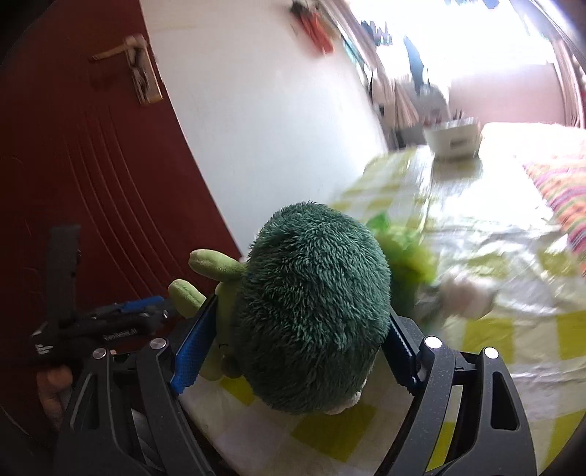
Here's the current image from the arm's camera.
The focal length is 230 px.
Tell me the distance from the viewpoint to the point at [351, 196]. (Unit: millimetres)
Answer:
In this image, the depth of the point at [351, 196] is roughly 620 mm.
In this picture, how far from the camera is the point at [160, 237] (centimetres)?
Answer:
The point at [160, 237] has a depth from the camera of 34.9 cm.
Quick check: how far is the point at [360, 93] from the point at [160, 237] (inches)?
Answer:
Straight-line distance, the point at [360, 93] to the point at [160, 237]: 61.9 in.
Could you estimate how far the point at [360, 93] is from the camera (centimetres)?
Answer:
Seen from the camera, the point at [360, 93] lies at a depth of 129.6 cm.
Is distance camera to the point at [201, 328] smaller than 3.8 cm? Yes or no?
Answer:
No.
